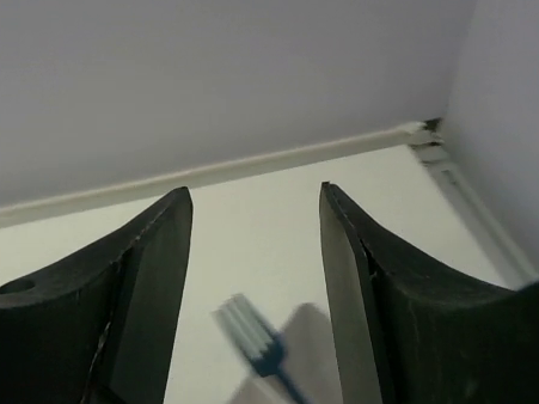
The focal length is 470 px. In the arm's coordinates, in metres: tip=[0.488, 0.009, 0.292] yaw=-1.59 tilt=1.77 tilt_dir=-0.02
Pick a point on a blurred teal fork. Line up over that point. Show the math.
Blurred teal fork: pixel (259, 349)
Where the gripper would land: (272, 401)
Error right in the picture ~ -0.006 m
Error up in the picture ~ 0.021 m
Picture right, in the arm's axes = (cos(yaw), sin(yaw)) = (cos(-1.59), sin(-1.59)) = (-0.019, -1.000)
Picture up, in the arm's axes = (-sin(yaw), cos(yaw)) = (1.000, -0.019)
Move = error right * picture right + error up * picture up = -0.006 * (-0.019, -1.000) + 0.021 * (1.000, -0.019) = (0.021, 0.006) m
New position = tip + move = (0.488, 0.009) + (0.021, 0.006) = (0.509, 0.015) m
Distance to move = sqrt(0.021**2 + 0.006**2) = 0.022 m
Lined up to begin with (within 0.02 m)? 0.022 >= 0.02, so no
